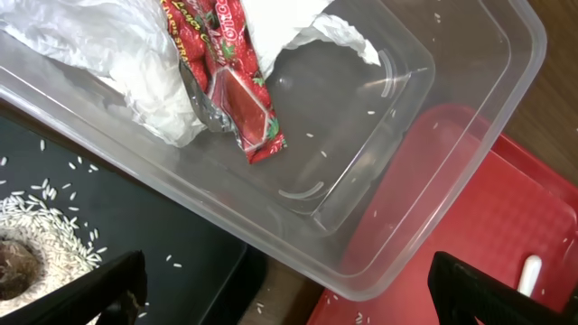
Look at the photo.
How far left or right of the fingertips is the red tray near <508, 221>? Give it in centimeters. Answer in a sentence.
Answer:
Laterally, the red tray near <508, 221> lies away from the gripper tips by 24.1 cm right.
After a 11 cm push forward along its pointing axis, is the end effector still shy of the red tray near <508, 221>?
Answer:
Yes
